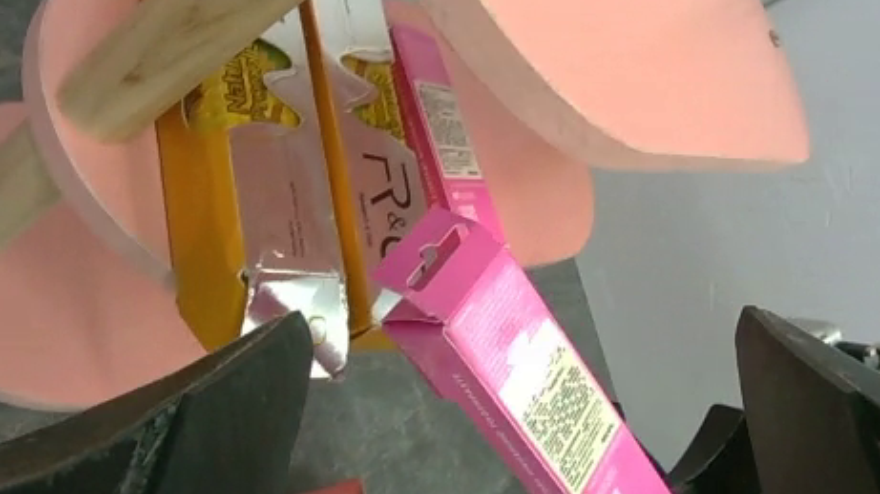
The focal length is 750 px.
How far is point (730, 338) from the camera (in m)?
0.85
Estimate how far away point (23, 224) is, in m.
0.31
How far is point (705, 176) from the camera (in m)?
0.88
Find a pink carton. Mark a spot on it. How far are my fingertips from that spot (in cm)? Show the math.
Where the fingertips would meet: at (521, 331), depth ≈ 14.9 cm
Pink carton: at (470, 321), depth ≈ 22.5 cm
Ahead = object depth - fingertip depth = 22.5 - 14.9 = 7.6 cm
Right of the fingertips ≈ -1.6 cm
Down from the fingertips ≈ 0.7 cm
Straight-line distance = sqrt(ahead^2 + right^2 + down^2) = sqrt(7.6^2 + (-1.6)^2 + 0.7^2) = 7.8 cm
